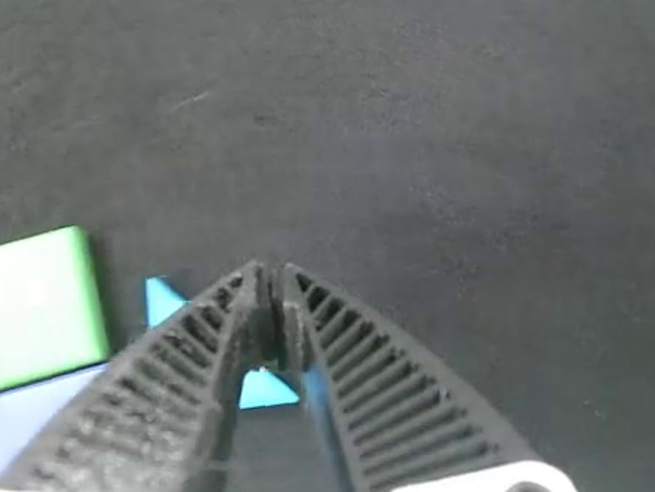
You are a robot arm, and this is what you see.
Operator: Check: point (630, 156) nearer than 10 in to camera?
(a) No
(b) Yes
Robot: (b)
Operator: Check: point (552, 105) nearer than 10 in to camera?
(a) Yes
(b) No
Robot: (a)
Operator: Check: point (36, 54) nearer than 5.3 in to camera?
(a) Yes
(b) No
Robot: (b)
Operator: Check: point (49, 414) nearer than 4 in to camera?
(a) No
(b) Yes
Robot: (a)
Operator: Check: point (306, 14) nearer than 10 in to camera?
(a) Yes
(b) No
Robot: (a)
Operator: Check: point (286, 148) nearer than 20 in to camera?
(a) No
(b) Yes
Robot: (b)
